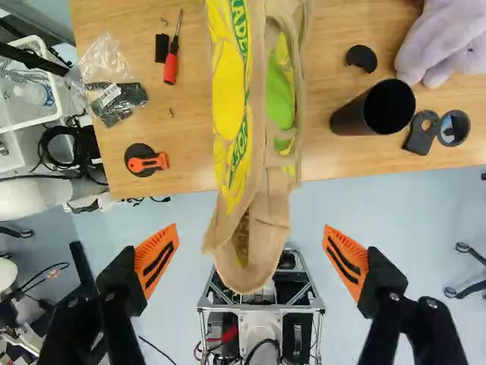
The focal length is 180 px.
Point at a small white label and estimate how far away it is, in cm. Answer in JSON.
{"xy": [112, 91], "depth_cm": 43.7}
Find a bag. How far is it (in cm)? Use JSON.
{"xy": [250, 239], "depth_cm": 26.8}
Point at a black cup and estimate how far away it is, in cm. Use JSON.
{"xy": [383, 109], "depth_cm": 34.6}
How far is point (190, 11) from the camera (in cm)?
41.4
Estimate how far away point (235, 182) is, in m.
0.288
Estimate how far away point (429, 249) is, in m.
1.226
